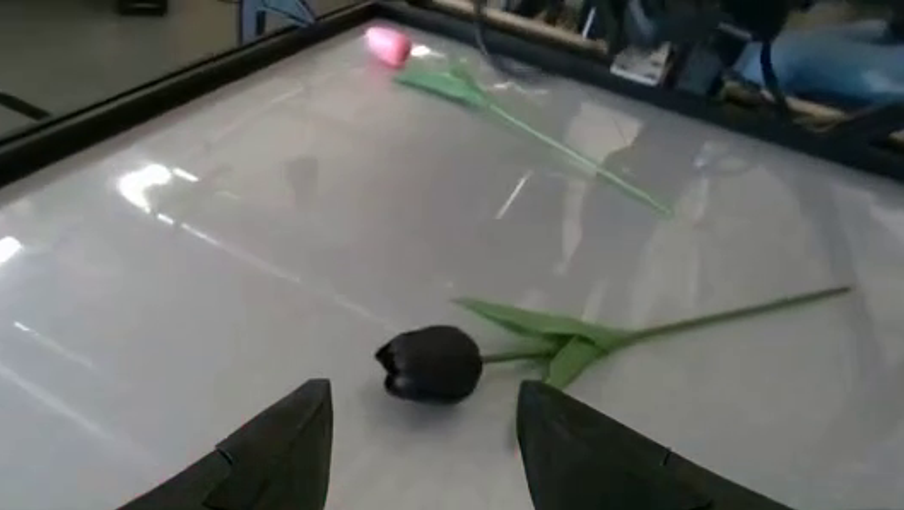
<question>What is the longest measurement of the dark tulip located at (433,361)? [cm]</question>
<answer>roughly 4.6 centimetres</answer>
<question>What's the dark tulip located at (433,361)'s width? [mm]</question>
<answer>roughly 32 millimetres</answer>
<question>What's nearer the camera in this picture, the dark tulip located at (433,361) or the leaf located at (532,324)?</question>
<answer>the dark tulip</answer>
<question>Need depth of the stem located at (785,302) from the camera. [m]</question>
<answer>roughly 0.358 metres</answer>
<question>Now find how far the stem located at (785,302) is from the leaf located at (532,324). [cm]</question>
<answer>roughly 19.5 centimetres</answer>
